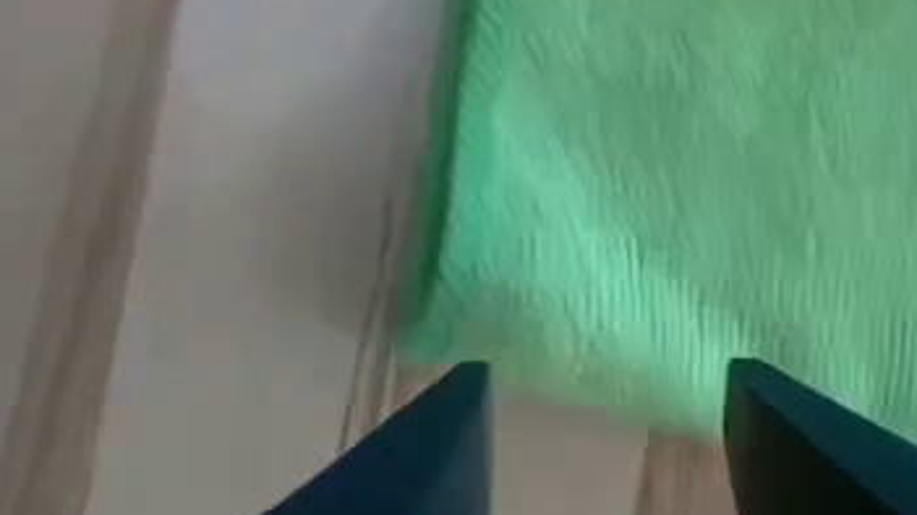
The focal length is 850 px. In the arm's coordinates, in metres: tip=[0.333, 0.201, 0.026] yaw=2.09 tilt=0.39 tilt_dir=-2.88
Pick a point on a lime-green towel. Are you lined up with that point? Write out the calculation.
Lime-green towel: pixel (902, 129)
Going straight down, the gripper lands at: (574, 365)
Gap right in the image: about 0.061 m
Gap up in the image: about 0.041 m
Image right, in the arm's axes = (cos(yaw), sin(yaw)) = (cos(2.09), sin(2.09)) = (-0.496, 0.868)
Image up, in the arm's axes = (-sin(yaw), cos(yaw)) = (-0.868, -0.496)
Move = gap right * image right + gap up * image up = 0.061 * (-0.496, 0.868) + 0.041 * (-0.868, -0.496) = (-0.066, 0.033) m
Goal = tip + move = (0.333, 0.201) + (-0.066, 0.033) = (0.267, 0.234) m
Length of the move = sqrt((-0.066)^2 + 0.033^2) = 0.074 m
Lined up (within 0.02 m)? 0.074 >= 0.02, so no
